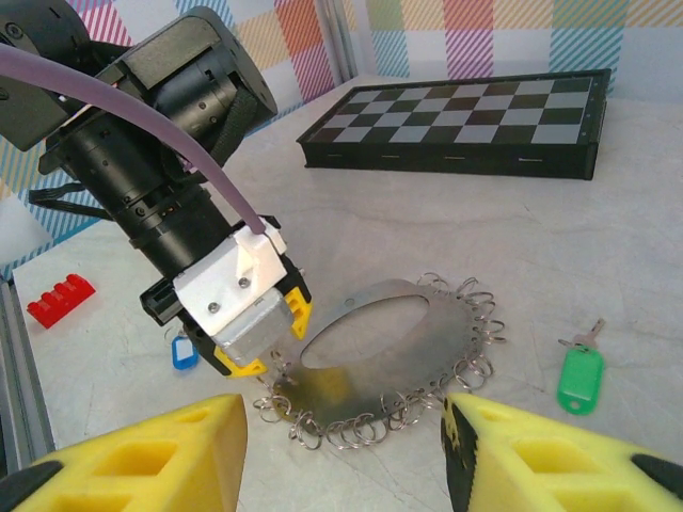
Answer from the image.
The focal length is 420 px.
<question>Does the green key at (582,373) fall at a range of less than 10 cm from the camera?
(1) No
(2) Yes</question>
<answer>1</answer>
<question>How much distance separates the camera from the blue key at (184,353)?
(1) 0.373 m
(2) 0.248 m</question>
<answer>1</answer>
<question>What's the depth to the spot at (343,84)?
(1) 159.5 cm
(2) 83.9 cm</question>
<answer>2</answer>
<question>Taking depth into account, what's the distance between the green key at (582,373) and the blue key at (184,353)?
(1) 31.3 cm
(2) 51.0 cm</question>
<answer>1</answer>
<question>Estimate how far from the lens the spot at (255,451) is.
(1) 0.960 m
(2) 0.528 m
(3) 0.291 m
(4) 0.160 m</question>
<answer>3</answer>
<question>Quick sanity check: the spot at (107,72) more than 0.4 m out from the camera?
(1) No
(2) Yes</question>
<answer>1</answer>
